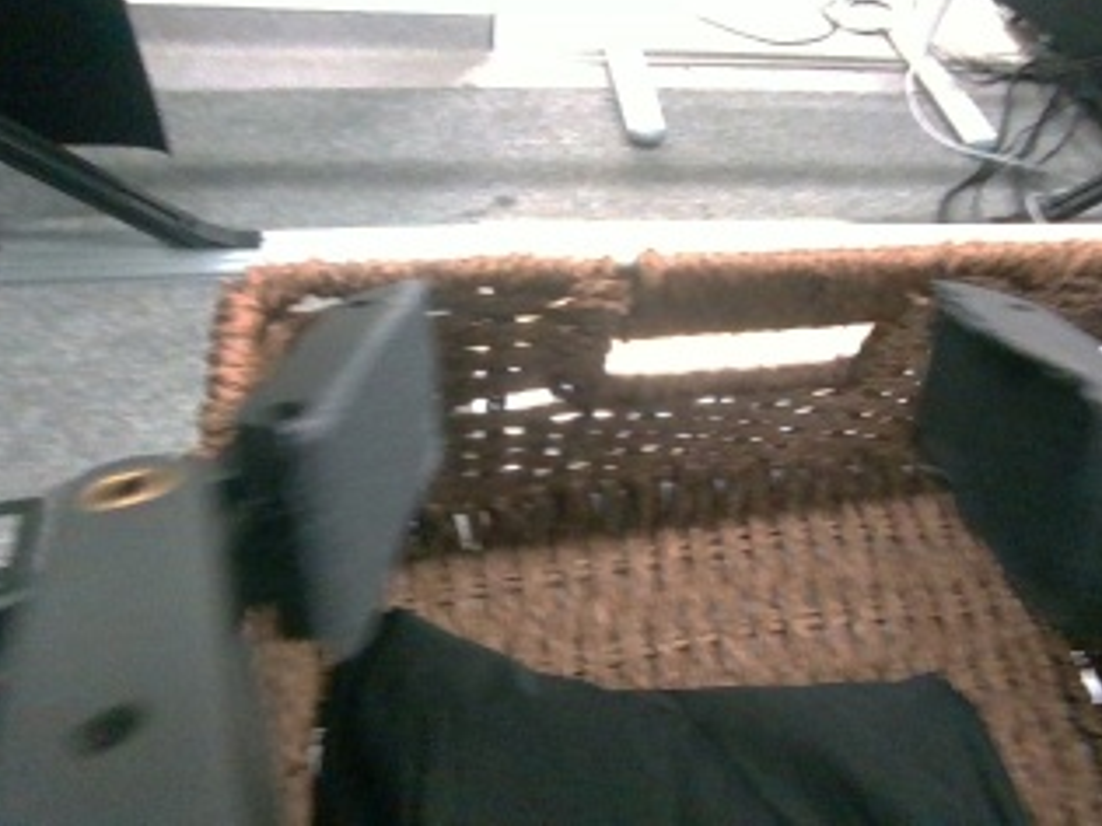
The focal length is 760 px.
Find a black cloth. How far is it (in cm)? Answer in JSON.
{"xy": [474, 740], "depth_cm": 20.7}
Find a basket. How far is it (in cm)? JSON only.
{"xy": [690, 530], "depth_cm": 26.5}
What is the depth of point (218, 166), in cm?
123.7
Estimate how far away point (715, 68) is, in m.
1.673
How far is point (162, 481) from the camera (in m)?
0.074
